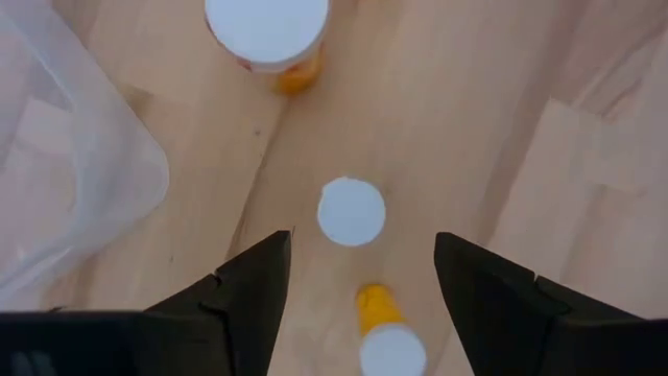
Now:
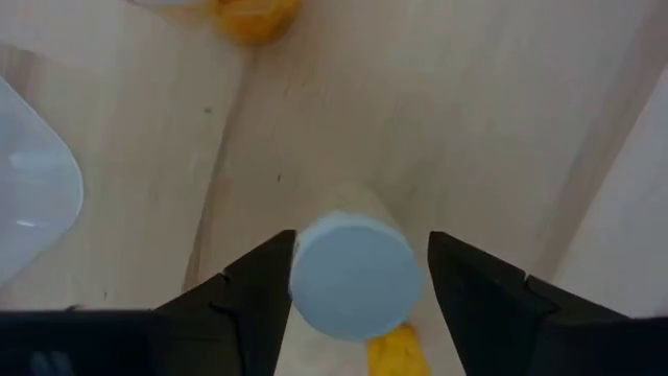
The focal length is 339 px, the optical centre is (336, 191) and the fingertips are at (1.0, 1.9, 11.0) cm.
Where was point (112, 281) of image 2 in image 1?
[176, 249]
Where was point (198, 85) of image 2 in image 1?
[253, 117]
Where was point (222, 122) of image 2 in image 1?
[266, 141]
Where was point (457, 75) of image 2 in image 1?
[418, 112]
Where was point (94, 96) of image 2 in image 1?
[186, 121]
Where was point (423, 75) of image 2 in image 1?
[397, 111]
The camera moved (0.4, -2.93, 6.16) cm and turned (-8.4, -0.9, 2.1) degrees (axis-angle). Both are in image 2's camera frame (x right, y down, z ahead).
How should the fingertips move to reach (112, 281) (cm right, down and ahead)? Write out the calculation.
In image 1: (176, 249)
Lens distortion: small
With the camera's turn undone = (176, 249) rotated by (8.4, 0.9, -2.1) degrees = (186, 204)
Disparity in y = 204 − 281 = -77 px
Pixels from centre = 204 − 191 = 13 px
Depth = (focal length × move down − pixels from centre × move ahead) / disparity = (339 × (-2.93) − 13 × 6.16) / (-77) = (-993.27 − 80.08) / (-77) = -1073.35 / (-77) = 13.9 cm
Right of the camera = (x − centre x) × depth / focal length = (112 − 336) × 13.9 / 339 = -9.2 cm
Down from the camera = (y − centre y) × depth / focal length = (281 − 191) × 13.9 / 339 = 3.7 cm
Offset = (right, down, depth) − fingertips = (-9.2, 3.7, 13.9) − (1.0, 1.9, 11.0) = (-10.2, 1.8, 2.9) cm
Between the fingers? no
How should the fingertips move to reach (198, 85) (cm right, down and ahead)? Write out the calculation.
In image 1: (253, 117)
Lens distortion: small
With the camera's turn undone = (253, 117) rotated by (8.4, 0.9, -2.1) degrees = (251, 66)
Disparity in x = 251 − 198 = 53 px
Pixels from centre = 251 − 336 = -85 px
Depth = (focal length × move right − pixels from centre × move ahead) / disparity = (339 × 0.4 − (-85) × 6.16) / 53 = (135.6 − (-523.6)) / 53 = 659.2 / 53 = 12.4 cm
Right of the camera = (x − centre x) × depth / focal length = (198 − 336) × 12.4 / 339 = -5.0 cm
Down from the camera = (y − centre y) × depth / focal length = (85 − 191) × 12.4 / 339 = -3.9 cm
Offset = (right, down, depth) − fingertips = (-5.0, -3.9, 12.4) − (1.0, 1.9, 11.0) = (-6.0, -5.8, 1.4) cm
Between the fingers? no
